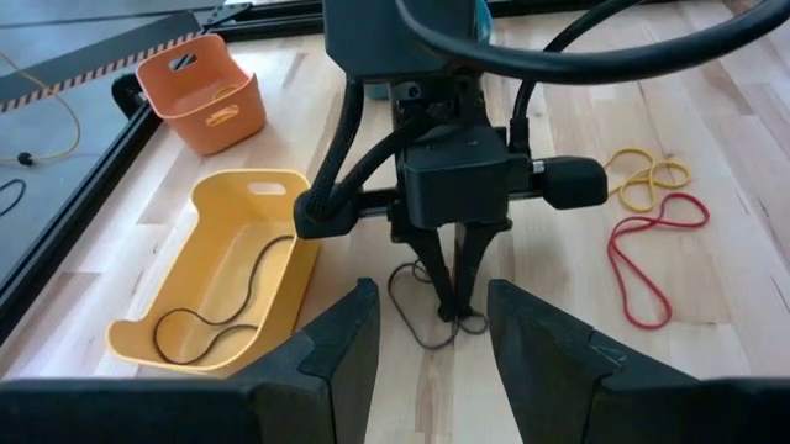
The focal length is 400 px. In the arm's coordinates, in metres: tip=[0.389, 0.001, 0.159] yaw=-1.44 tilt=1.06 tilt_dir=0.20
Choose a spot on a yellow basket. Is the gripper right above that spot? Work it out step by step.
Yellow basket: at (242, 197)
Going straight down, the gripper lands at: (452, 439)
Gap right in the picture ≈ -0.157 m
Gap up in the picture ≈ 0.178 m
Picture right, in the arm's axes = (cos(yaw), sin(yaw)) = (cos(-1.44), sin(-1.44)) = (0.130, -0.991)
Picture up, in the arm's axes = (-sin(yaw), cos(yaw)) = (0.991, 0.130)
Move = gap right * picture right + gap up * picture up = -0.157 * (0.130, -0.991) + 0.178 * (0.991, 0.130) = (0.156, 0.179) m
Target = tip + move = (0.389, 0.001) + (0.156, 0.179) = (0.545, 0.180) m
Distance to move = sqrt(0.156^2 + 0.179^2) = 0.237 m
Lined up (within 0.02 m)? 0.237 >= 0.02, so no
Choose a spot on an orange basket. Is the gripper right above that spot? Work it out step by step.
Orange basket: at (199, 111)
Going straight down, the gripper lands at: (452, 439)
Gap right in the picture ≈ -0.214 m
Gap up in the picture ≈ 0.275 m
Picture right, in the arm's axes = (cos(yaw), sin(yaw)) = (cos(-1.44), sin(-1.44)) = (0.130, -0.991)
Picture up, in the arm's axes = (-sin(yaw), cos(yaw)) = (0.991, 0.130)
Move = gap right * picture right + gap up * picture up = -0.214 * (0.130, -0.991) + 0.275 * (0.991, 0.130) = (0.245, 0.248) m
Target = tip + move = (0.389, 0.001) + (0.245, 0.248) = (0.634, 0.249) m
Distance to move = sqrt(0.245^2 + 0.248^2) = 0.349 m
Lined up (within 0.02 m)? 0.349 >= 0.02, so no
